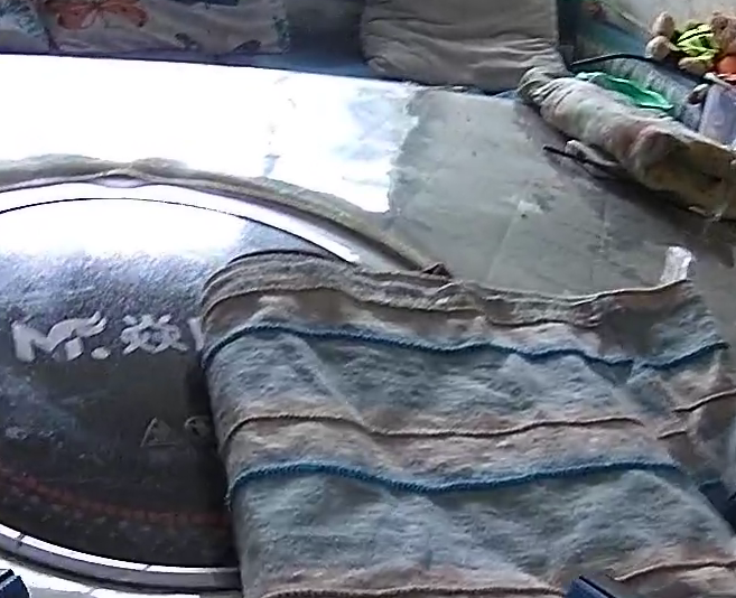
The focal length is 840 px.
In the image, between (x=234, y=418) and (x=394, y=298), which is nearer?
(x=234, y=418)

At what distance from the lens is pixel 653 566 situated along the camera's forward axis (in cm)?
22.3

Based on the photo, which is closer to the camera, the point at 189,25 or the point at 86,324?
the point at 86,324

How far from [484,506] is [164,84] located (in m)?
0.417

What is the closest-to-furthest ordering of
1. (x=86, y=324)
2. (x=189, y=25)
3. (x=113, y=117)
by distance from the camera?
(x=86, y=324) < (x=113, y=117) < (x=189, y=25)

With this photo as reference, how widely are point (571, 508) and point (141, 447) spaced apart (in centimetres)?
13.6

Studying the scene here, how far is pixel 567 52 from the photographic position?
2326mm

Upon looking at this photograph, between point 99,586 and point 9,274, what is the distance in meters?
0.161

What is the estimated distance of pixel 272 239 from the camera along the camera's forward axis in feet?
1.311

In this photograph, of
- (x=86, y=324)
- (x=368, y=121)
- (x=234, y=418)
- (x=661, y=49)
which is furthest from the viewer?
(x=661, y=49)

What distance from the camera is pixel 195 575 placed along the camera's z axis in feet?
0.717

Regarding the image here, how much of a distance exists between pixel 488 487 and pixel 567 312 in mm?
116

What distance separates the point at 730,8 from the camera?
2094 millimetres

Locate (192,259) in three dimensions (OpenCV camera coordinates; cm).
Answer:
(-7.8, -1.8, 36.6)

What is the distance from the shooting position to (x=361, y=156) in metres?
0.522

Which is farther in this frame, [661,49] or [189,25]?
[661,49]

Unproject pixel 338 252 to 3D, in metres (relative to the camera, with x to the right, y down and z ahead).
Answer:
(-0.014, -0.023, 0.406)

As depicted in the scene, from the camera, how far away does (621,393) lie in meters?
0.296

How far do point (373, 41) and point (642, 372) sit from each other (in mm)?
1876

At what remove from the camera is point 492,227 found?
0.476m

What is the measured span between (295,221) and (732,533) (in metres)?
0.261

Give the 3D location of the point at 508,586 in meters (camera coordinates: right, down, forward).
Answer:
(0.039, 0.076, 0.213)

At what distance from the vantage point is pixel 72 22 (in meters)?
1.646
